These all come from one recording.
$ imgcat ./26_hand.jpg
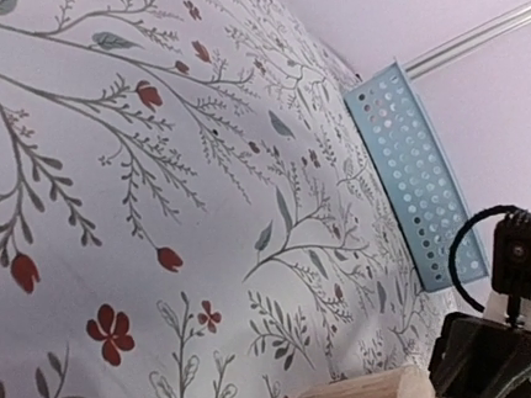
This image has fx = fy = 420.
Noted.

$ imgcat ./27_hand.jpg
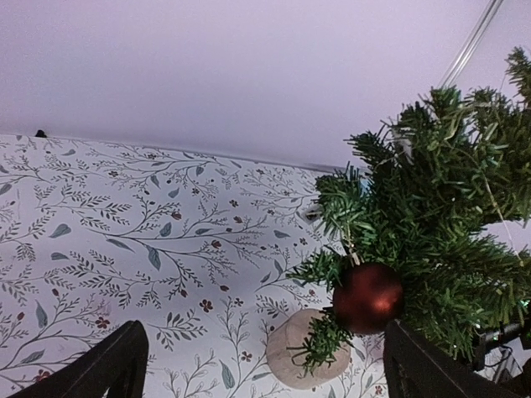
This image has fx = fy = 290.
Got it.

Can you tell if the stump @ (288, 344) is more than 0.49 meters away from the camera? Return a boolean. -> false
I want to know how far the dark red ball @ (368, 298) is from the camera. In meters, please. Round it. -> 0.15 meters
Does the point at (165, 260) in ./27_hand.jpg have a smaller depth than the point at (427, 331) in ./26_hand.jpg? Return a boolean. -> true
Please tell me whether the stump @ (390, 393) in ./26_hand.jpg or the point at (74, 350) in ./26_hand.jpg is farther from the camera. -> the stump @ (390, 393) in ./26_hand.jpg
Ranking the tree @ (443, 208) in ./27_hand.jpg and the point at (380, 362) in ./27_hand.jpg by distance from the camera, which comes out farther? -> the point at (380, 362) in ./27_hand.jpg
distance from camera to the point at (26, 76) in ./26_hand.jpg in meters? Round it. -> 0.12 meters
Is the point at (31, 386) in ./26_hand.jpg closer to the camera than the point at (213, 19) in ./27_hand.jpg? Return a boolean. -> true
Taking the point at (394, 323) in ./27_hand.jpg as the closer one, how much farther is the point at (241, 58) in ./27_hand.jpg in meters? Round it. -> 0.40 meters
